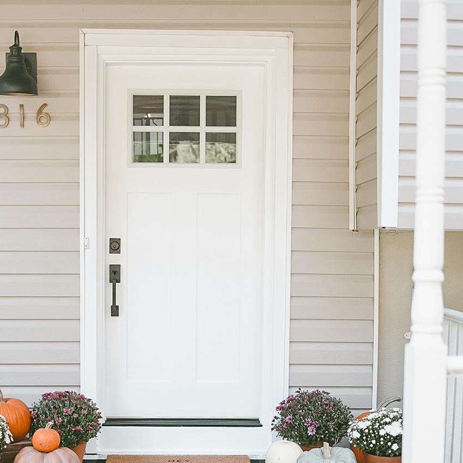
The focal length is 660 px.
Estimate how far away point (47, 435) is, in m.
3.053
